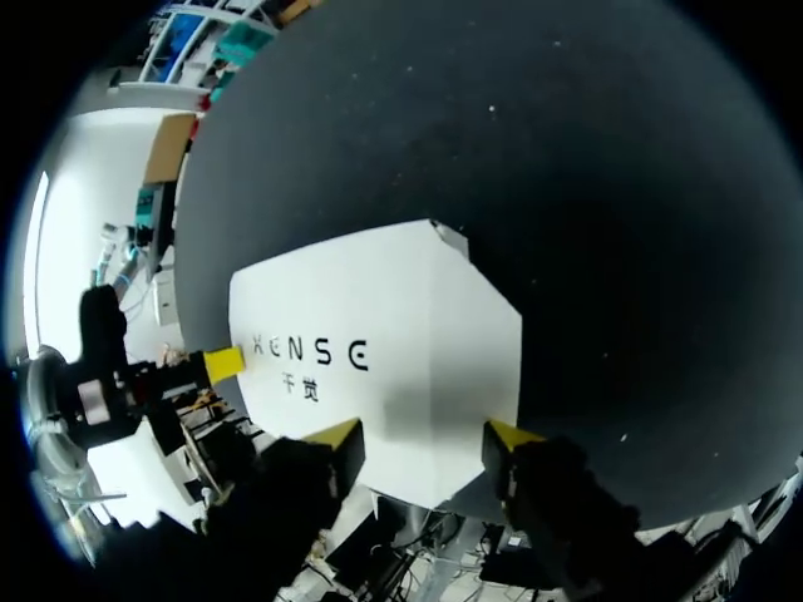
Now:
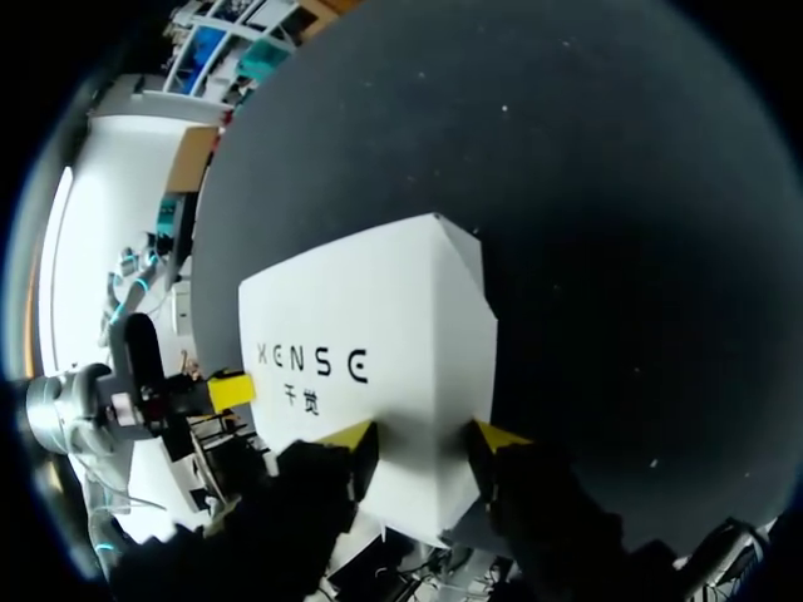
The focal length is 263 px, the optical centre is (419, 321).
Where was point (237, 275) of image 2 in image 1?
[225, 266]
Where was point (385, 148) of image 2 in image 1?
[374, 142]
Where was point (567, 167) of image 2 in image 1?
[552, 169]
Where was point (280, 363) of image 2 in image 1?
[277, 353]
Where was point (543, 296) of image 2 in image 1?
[525, 289]
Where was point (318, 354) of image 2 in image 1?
[317, 344]
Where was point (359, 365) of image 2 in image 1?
[360, 354]
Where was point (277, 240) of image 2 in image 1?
[265, 231]
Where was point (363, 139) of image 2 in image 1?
[350, 132]
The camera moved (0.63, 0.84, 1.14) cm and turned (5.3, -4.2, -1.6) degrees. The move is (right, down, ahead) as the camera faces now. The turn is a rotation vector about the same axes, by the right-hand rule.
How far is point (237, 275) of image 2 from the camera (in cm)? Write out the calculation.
Match in image 1: (225, 266)
Lens distortion: too large to triangulate
Estimated depth ~ 28.9 cm
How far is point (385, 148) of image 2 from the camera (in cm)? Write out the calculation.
Match in image 1: (374, 142)
Lens distortion: too large to triangulate
Estimated depth ~ 15.2 cm
